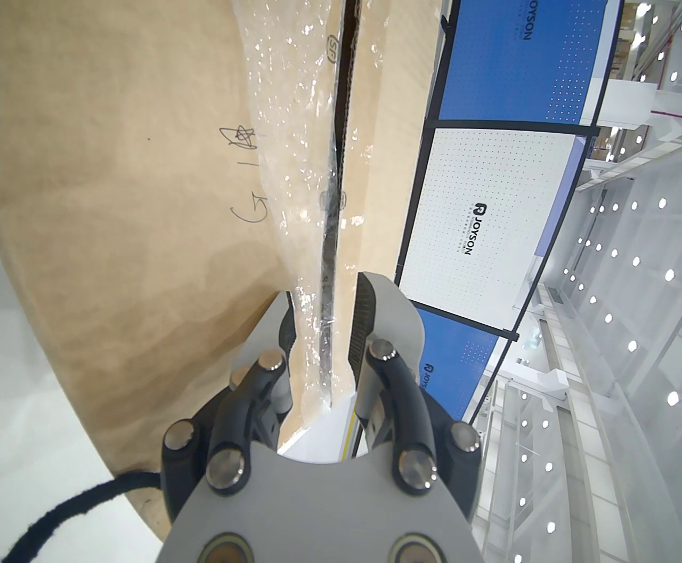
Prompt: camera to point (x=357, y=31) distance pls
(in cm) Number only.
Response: 11.4

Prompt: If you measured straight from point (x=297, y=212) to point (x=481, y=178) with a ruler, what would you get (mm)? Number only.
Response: 2180

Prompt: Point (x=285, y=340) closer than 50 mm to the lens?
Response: no

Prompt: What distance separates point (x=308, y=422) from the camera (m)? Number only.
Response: 0.197

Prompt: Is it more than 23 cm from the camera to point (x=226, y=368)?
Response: no

